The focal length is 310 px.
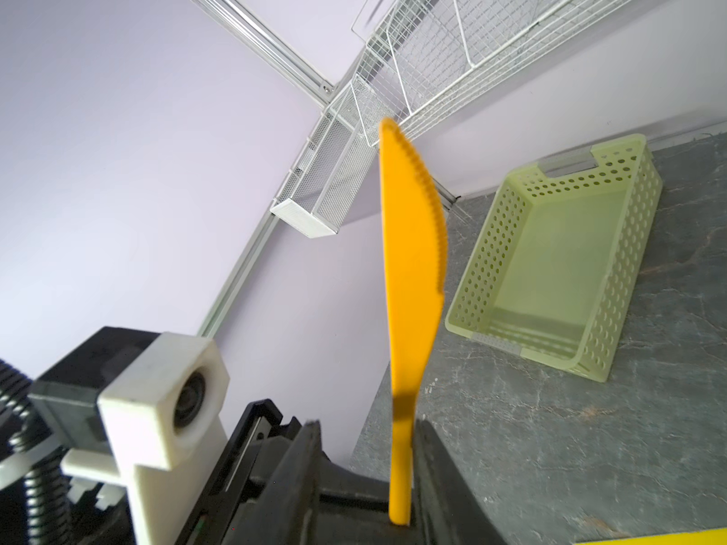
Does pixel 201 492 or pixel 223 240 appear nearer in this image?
pixel 201 492

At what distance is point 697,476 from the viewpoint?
0.275m

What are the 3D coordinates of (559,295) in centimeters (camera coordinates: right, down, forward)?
(28.9, 3.1, 45.0)

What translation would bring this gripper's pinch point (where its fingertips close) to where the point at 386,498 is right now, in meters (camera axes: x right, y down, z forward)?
(0.009, 0.039, 0.031)

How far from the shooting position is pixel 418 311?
6.9 cm

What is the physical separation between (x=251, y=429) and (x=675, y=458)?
0.385 meters

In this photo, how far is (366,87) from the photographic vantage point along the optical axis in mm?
567

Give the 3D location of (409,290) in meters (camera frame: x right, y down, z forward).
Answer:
(0.010, 0.004, 0.066)

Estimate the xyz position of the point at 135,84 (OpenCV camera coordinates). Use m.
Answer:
(-0.416, -0.321, 0.551)

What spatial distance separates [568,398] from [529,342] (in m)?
0.089

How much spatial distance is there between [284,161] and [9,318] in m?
0.513

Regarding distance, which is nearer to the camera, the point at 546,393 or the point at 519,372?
the point at 546,393

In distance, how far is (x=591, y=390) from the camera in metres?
0.369

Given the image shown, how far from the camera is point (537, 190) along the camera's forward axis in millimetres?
535

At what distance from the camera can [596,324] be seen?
33.6cm

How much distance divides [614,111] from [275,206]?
23.34 inches

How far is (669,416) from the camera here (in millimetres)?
306

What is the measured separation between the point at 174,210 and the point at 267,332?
282mm

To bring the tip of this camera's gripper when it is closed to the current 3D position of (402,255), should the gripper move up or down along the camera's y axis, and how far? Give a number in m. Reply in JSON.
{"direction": "up", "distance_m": 0.051}

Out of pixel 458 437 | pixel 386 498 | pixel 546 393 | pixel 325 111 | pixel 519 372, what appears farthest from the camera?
pixel 325 111

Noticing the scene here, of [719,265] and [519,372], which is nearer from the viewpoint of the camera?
[719,265]

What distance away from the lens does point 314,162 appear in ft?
2.179

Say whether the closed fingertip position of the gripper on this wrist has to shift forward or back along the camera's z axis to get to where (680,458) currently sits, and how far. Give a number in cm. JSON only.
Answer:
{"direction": "forward", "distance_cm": 19.3}

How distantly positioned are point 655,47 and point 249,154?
65.4 cm

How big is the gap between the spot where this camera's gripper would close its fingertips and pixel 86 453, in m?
0.091

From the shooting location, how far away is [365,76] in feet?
1.865

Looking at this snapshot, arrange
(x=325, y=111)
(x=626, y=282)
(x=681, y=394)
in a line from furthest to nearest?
(x=325, y=111), (x=626, y=282), (x=681, y=394)
